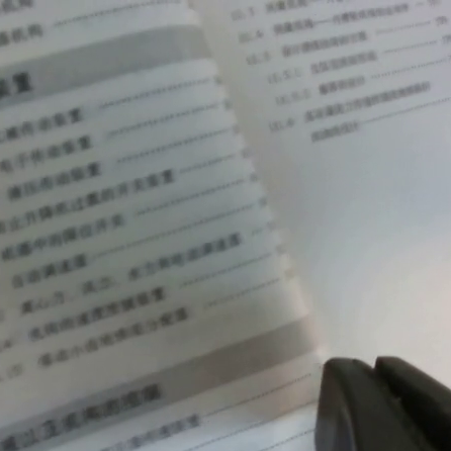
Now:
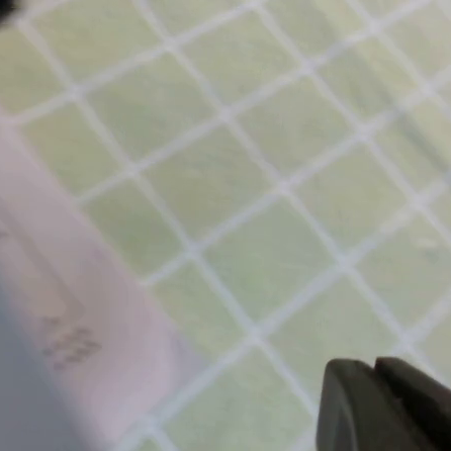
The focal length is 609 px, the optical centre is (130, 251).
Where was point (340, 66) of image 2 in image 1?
out of view
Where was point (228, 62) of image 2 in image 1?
out of view
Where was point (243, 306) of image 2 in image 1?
out of view
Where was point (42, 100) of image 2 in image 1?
out of view
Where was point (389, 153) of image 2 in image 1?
out of view
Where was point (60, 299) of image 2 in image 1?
out of view
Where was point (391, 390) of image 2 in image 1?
on the gripper
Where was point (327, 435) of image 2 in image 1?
on the gripper
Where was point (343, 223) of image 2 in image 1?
out of view
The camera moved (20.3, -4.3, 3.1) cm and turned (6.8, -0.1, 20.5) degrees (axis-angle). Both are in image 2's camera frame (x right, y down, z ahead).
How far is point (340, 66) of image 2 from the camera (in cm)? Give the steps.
In image 1: out of view, so can't triangulate
Depth ≈ 27.2 cm
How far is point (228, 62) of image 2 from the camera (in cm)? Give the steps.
In image 1: out of view, so can't triangulate
Depth ≈ 25.6 cm
